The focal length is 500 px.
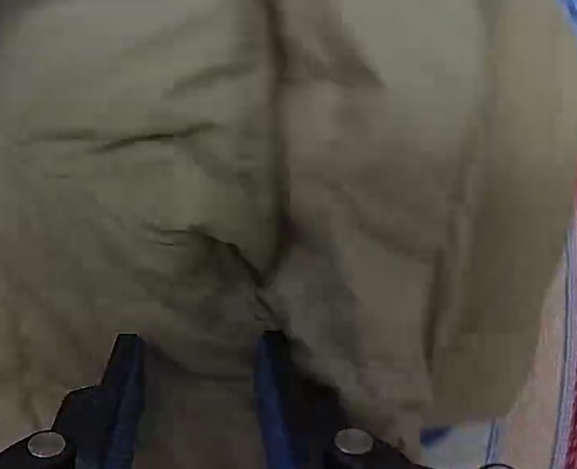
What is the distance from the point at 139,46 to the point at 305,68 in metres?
0.036

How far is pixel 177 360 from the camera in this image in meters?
0.112

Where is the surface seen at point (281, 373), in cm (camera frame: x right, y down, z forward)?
(-0.1, 2.8, 9.7)

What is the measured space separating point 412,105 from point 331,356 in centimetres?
5.0

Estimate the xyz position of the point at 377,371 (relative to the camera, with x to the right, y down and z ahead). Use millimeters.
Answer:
(17, 25, 91)

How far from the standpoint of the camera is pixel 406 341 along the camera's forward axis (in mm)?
90

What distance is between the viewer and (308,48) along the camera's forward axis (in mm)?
98

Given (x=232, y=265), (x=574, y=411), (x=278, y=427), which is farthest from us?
(x=574, y=411)

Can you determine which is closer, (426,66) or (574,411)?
(426,66)

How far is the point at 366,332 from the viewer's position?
92mm

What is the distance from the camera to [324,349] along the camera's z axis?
96 millimetres

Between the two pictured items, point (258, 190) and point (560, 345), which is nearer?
point (258, 190)

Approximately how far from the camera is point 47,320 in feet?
0.368

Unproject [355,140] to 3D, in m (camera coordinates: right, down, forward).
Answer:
(0.013, -0.018, 0.094)

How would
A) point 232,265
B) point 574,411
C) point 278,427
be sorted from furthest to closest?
point 574,411, point 232,265, point 278,427

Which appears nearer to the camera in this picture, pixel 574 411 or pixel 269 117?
pixel 269 117

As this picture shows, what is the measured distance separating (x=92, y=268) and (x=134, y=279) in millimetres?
11

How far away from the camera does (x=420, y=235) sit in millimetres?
92

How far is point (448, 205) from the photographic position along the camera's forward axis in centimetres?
9.0

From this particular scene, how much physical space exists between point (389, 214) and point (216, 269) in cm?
4.0

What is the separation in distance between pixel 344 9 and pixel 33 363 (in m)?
0.110

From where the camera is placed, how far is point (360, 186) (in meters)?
0.095

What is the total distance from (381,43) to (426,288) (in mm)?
47
